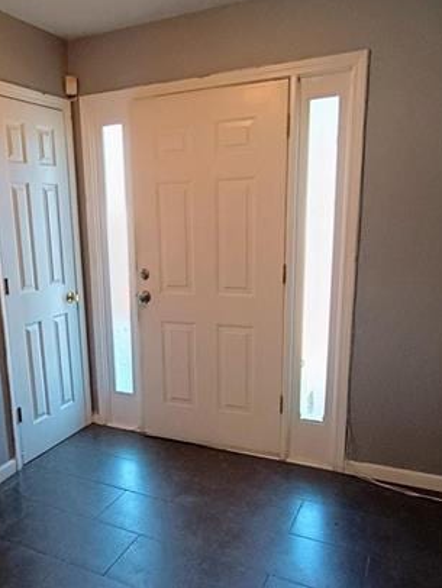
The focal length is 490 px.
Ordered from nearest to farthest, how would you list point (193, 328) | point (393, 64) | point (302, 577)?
point (302, 577) → point (393, 64) → point (193, 328)

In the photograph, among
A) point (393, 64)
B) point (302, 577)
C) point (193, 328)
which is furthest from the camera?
point (193, 328)

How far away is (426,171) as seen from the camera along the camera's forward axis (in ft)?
7.82

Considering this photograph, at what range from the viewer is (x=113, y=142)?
2953mm

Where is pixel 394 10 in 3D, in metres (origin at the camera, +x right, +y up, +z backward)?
(0.74, 1.22, -2.36)

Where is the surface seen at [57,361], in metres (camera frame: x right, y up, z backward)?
(-1.03, -0.42, -2.90)

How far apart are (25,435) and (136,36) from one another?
91.8 inches

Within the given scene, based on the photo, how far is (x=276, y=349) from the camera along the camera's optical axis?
2.75 metres

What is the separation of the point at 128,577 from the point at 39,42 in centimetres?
276

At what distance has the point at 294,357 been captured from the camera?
273 centimetres

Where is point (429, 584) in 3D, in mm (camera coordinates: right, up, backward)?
(775, -1103, -1866)

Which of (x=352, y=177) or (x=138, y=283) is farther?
(x=138, y=283)

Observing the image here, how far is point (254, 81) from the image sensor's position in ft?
8.50

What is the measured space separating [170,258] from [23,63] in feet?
4.30

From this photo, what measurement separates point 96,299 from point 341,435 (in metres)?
1.69

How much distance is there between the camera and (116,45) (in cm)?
285

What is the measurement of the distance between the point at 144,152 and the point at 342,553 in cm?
226

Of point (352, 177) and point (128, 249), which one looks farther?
point (128, 249)

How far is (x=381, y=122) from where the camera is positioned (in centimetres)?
243

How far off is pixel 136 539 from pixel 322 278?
1.58 metres

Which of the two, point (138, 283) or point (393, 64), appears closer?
point (393, 64)

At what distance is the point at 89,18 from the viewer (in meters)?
2.63

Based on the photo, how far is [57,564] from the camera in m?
1.86
